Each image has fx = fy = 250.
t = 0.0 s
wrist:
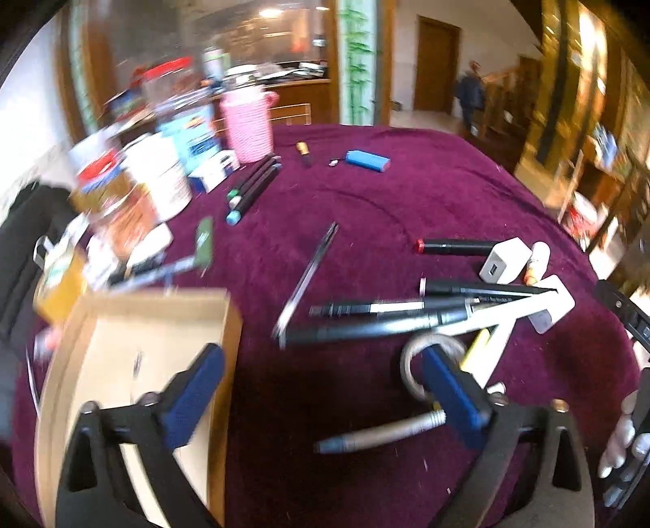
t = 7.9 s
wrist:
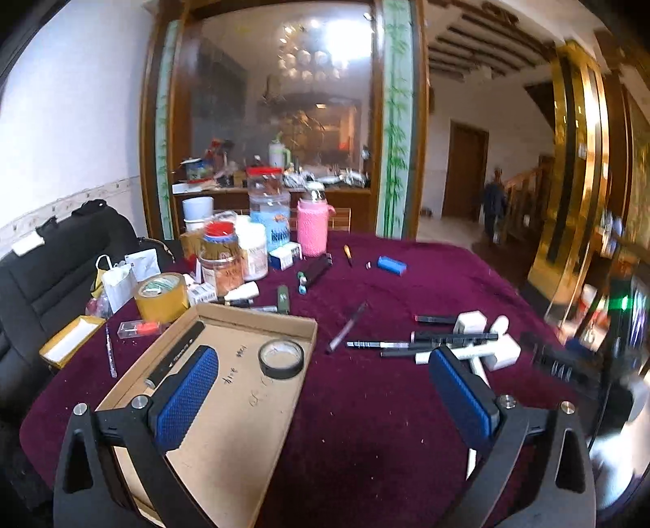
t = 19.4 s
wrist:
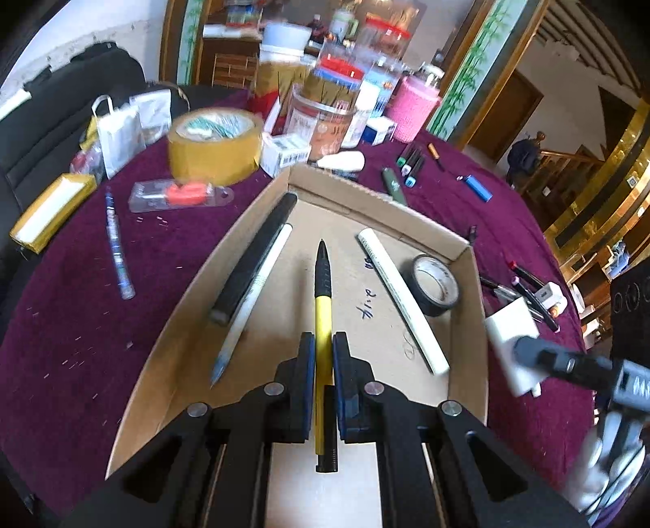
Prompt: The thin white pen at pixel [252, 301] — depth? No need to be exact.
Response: 17 cm

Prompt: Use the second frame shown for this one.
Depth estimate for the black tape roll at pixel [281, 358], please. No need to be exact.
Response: 31 cm

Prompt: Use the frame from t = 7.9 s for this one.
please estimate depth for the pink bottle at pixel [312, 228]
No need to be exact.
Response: 61 cm

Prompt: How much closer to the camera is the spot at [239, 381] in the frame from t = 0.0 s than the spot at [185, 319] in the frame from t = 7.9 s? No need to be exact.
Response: 18 cm

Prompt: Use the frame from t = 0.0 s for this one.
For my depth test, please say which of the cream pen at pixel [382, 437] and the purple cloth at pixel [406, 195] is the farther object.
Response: The purple cloth

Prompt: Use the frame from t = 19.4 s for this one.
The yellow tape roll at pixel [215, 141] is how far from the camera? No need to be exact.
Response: 20 cm

